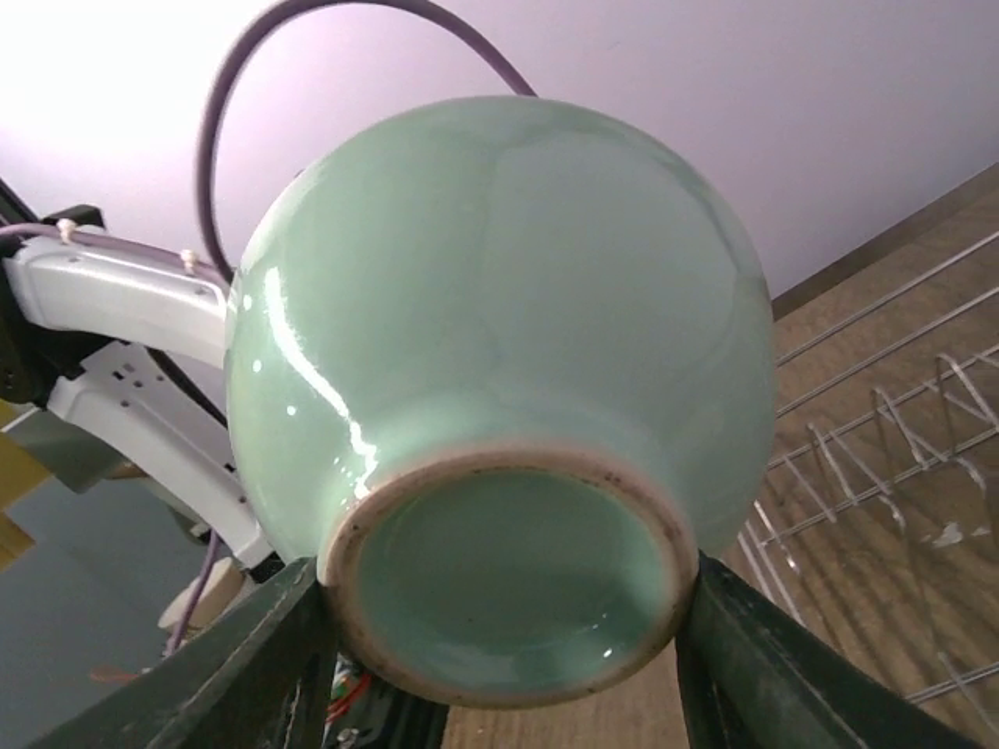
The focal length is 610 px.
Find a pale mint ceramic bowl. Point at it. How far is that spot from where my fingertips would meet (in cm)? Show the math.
Where the fingertips would meet: pixel (506, 594), depth ≈ 9.5 cm
Pale mint ceramic bowl: pixel (501, 359), depth ≈ 8.2 cm
Ahead = object depth − fingertip depth = 8.2 − 9.5 = -1.3 cm
Right of the fingertips ≈ -0.1 cm
Down from the fingertips ≈ -3.6 cm
Straight-line distance = √(ahead² + right² + down²) = √((-1.3)² + (-0.1)² + (-3.6)²) = 3.8 cm
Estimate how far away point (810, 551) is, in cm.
34.4
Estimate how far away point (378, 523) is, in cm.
7.9
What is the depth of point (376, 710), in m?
0.455
